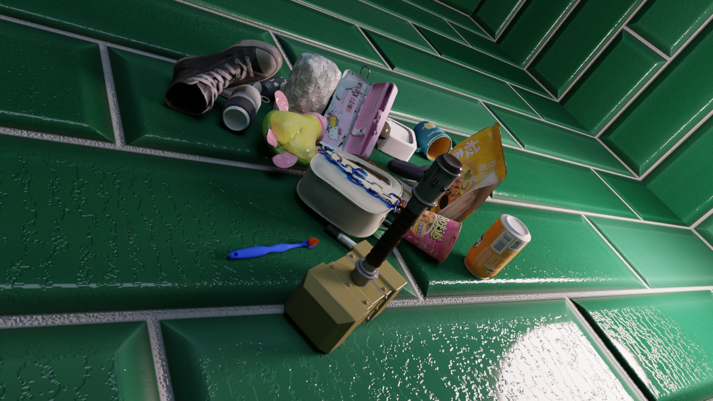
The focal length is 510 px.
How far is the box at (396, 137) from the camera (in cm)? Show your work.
Edge pixels: (380, 132), (416, 150)
Actual span across the line of sight ≈ 10.5 cm
Span in pixels = √((416 - 380)² + (150 - 132)²) = 40 px
Distance = focal length × actual span / span in pixels = 510 × 10.5 / 40 = 133.9 cm
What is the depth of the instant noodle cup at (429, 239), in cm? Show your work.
Edge pixels: (416, 220), (453, 245)
Actual span across the line of sight ≈ 9.5 cm
Span in pixels = √((453 - 416)² + (245 - 220)²) = 45 px
Distance = focal length × actual span / span in pixels = 510 × 9.5 / 45 = 107.7 cm
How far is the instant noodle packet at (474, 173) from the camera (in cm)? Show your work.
Edge pixels: (492, 125), (460, 221)
Actual span across the line of sight ≈ 23.6 cm
Span in pixels = √((492 - 460)² + (221 - 125)²) = 101 px
Distance = focal length × actual span / span in pixels = 510 × 23.6 / 101 = 119.2 cm
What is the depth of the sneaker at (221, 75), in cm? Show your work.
Edge pixels: (166, 104), (274, 46)
Actual span across the line of sight ≈ 24.3 cm
Span in pixels = √((274 - 166)² + (104 - 46)²) = 123 px
Distance = focal length × actual span / span in pixels = 510 × 24.3 / 123 = 100.8 cm
